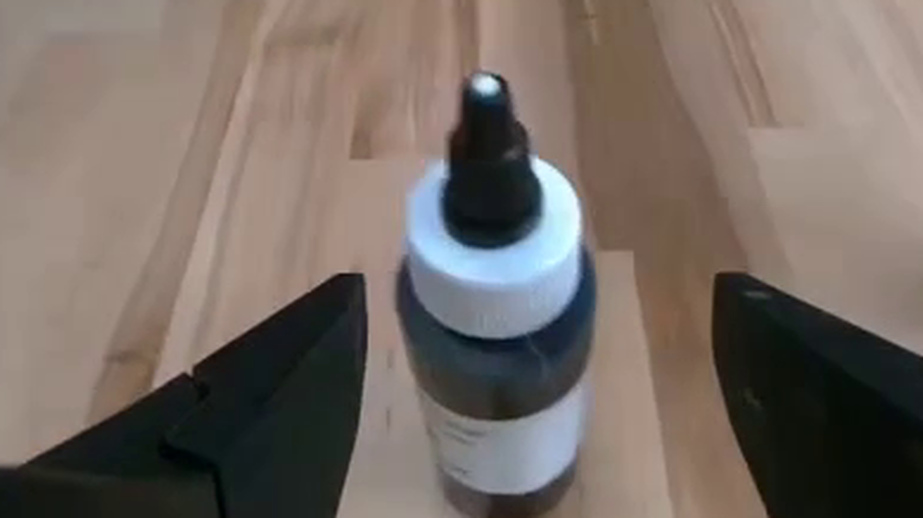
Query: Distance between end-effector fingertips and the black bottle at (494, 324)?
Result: 9 mm.
